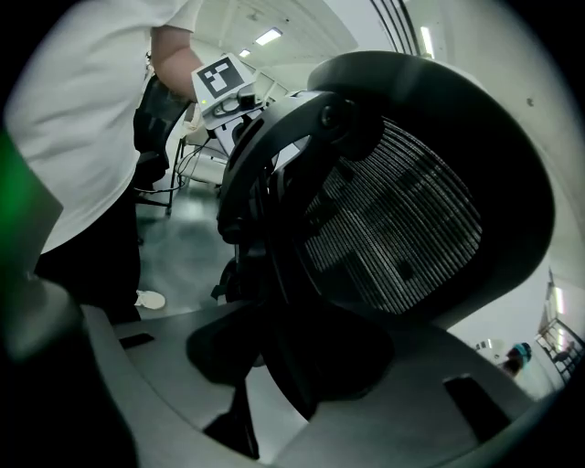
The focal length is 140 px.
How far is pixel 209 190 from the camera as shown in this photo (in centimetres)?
147.3

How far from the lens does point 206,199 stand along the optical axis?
1356 millimetres

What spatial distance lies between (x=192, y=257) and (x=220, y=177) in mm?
691

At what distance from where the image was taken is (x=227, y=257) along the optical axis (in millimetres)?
1112

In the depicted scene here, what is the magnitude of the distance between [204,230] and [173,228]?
0.899 ft

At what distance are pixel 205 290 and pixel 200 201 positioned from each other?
0.941 m

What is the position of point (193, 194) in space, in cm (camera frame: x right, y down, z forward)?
(-109.8, -41.0, 129.7)

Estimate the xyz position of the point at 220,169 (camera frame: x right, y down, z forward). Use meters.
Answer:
(-0.663, -0.568, 1.118)

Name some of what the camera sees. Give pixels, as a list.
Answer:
- backrest (392, 219)

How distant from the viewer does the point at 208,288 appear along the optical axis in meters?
0.871

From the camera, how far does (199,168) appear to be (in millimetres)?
958

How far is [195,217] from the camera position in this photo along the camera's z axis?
3.791 feet

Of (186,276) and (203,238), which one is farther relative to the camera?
(203,238)

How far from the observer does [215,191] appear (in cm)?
149.5

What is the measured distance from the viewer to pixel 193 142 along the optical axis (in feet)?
2.973

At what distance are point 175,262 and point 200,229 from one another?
1.251 feet
